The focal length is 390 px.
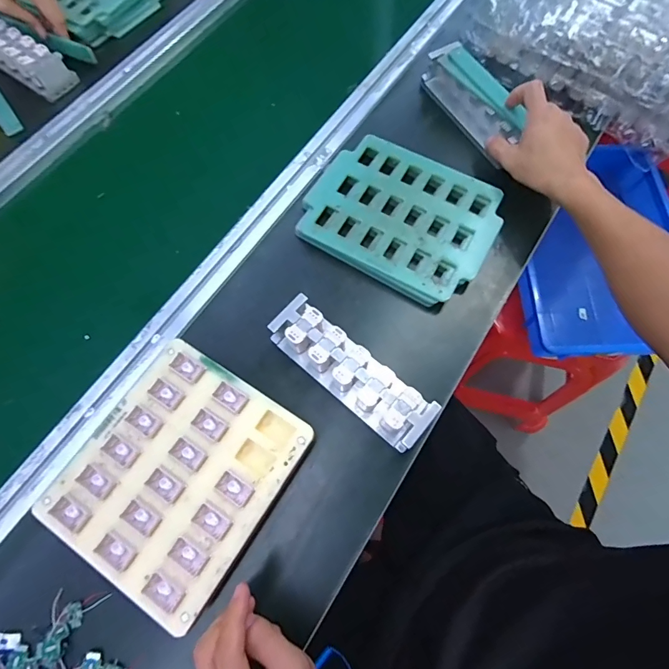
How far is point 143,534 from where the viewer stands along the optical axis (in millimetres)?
345

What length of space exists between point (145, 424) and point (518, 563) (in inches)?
14.59

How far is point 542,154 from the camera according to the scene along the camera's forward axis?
45.2cm

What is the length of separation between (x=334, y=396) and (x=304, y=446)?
2.93 inches

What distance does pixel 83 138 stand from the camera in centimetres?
59.3

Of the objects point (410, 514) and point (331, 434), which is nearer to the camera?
point (331, 434)

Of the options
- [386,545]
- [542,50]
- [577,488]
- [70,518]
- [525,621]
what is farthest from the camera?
[577,488]

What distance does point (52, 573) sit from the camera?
0.373 m

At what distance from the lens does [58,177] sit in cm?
57.7

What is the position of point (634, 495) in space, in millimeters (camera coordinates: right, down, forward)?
(807, 433, 1057)

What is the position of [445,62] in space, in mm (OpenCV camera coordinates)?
(152, -374, 541)

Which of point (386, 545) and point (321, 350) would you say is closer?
point (321, 350)

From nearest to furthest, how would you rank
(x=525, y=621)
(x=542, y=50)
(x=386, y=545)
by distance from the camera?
1. (x=525, y=621)
2. (x=386, y=545)
3. (x=542, y=50)

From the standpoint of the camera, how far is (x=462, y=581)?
0.392m

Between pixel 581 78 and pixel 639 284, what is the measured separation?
351mm

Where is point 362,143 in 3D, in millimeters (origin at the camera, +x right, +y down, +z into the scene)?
(39, -260, 535)

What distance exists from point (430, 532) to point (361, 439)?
17.0 centimetres

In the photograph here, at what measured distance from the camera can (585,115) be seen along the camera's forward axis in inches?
21.93

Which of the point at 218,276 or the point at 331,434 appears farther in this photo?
the point at 218,276

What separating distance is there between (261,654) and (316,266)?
1.250 ft

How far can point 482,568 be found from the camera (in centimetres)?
38.6

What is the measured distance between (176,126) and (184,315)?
364 millimetres

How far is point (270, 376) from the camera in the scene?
0.437 m
